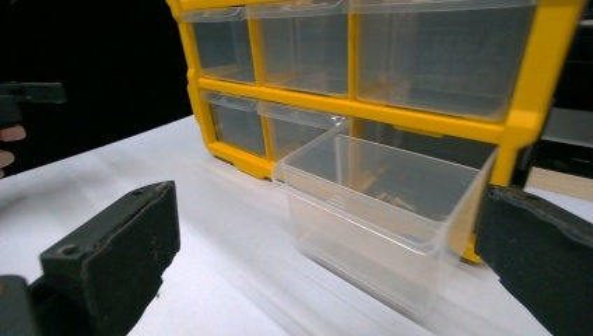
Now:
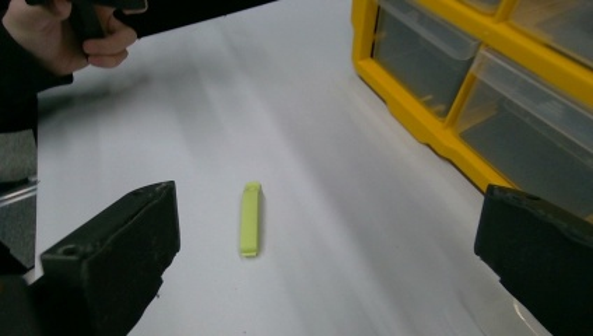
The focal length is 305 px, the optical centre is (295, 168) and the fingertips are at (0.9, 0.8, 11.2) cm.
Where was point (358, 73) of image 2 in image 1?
[213, 153]
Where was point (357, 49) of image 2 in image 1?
[205, 138]
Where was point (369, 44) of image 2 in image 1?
[213, 132]
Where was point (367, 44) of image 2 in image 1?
[211, 133]
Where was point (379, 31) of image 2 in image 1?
[217, 123]
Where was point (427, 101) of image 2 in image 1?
[255, 150]
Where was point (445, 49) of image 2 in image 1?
[243, 109]
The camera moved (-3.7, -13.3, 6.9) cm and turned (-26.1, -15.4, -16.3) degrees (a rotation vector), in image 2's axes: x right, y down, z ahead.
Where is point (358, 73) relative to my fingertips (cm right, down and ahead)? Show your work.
Same point in image 1: (213, 153)
Lens distortion: small
Corrected for the turn = (213, 153) rotated by (26.1, 15.4, 16.3) degrees = (321, -10)
Disparity in y = -10 - 73 = -83 px
Pixels from centre = -10 - 168 = -178 px
Depth = (focal length * move down - pixels from centre * move ahead) / disparity = (305 * (-13.3) - (-178) * 6.9) / (-83) = (-4056.5 - (-1228.2)) / (-83) = -2828.3 / (-83) = 34.1 cm
Right of the camera = (x - centre x) * depth / focal length = (358 - 295) * 34.1 / 305 = 7.0 cm
Down from the camera = (y - centre y) * depth / focal length = (73 - 168) * 34.1 / 305 = -10.6 cm
From the fingertips = (right, down, depth) - fingertips = (7.0, -10.6, 34.1) - (0.9, 0.8, 11.2) = (6.1, -11.4, 22.9) cm
Would the fingertips close on that exact spot? no
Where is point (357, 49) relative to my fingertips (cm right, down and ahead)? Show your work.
Same point in image 1: (205, 138)
Lens distortion: small
Corrected for the turn = (205, 138) rotated by (26.1, 15.4, 16.3) degrees = (317, -32)
Disparity in y = -32 - 49 = -81 px
Pixels from centre = -32 - 168 = -200 px
Depth = (focal length * move down - pixels from centre * move ahead) / disparity = (305 * (-13.3) - (-200) * 6.9) / (-81) = (-4056.5 - (-1380)) / (-81) = -2676.5 / (-81) = 33.0 cm
Right of the camera = (x - centre x) * depth / focal length = (357 - 295) * 33.0 / 305 = 6.7 cm
Down from the camera = (y - centre y) * depth / focal length = (49 - 168) * 33.0 / 305 = -12.9 cm
From the fingertips = (right, down, depth) - fingertips = (6.7, -12.9, 33.0) - (0.9, 0.8, 11.2) = (5.8, -13.7, 21.8) cm
Would the fingertips close on that exact spot? no
